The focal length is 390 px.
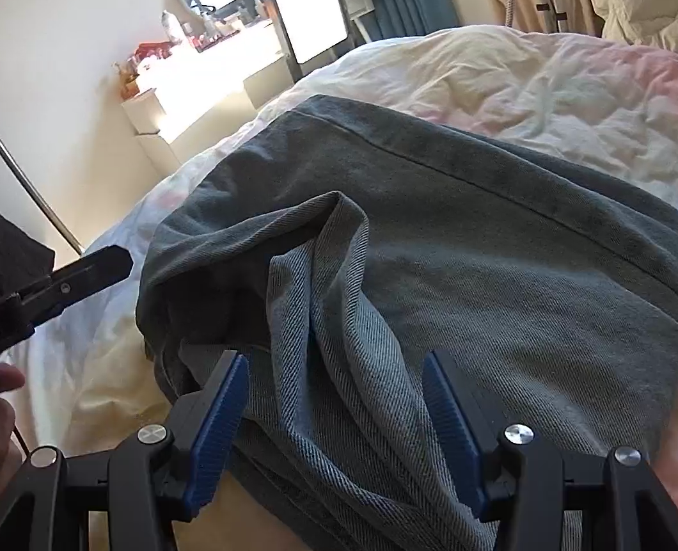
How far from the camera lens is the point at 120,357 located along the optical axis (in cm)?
30.8

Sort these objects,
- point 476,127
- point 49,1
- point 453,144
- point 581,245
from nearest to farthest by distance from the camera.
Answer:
point 581,245, point 453,144, point 476,127, point 49,1

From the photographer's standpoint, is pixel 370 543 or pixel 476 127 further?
pixel 476 127

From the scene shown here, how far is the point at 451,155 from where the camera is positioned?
0.715ft

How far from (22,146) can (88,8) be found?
59.2cm

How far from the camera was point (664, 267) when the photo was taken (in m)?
0.139

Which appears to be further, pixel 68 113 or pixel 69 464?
pixel 68 113

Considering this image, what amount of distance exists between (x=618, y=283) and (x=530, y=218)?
0.059 meters

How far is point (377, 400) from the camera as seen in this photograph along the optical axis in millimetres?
131

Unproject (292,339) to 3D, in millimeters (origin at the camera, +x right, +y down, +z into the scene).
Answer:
(-18, 25, 151)

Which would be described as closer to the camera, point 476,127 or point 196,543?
point 196,543

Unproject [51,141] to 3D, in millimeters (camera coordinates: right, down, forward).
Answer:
(-1082, -488, 1115)

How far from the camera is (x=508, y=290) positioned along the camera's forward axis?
171 millimetres

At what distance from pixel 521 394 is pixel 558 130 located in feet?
1.009

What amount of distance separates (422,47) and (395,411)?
22.82 inches

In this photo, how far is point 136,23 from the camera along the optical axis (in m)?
1.160

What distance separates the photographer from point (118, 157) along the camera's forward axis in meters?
1.317

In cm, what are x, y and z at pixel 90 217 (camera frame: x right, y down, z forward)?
(-98.4, -21.7, 131.5)

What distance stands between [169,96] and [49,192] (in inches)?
24.84

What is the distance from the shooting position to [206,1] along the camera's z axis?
1285 millimetres

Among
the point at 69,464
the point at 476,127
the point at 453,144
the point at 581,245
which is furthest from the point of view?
the point at 476,127

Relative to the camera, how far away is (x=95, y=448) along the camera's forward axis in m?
0.253

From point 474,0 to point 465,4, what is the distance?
5.8 centimetres
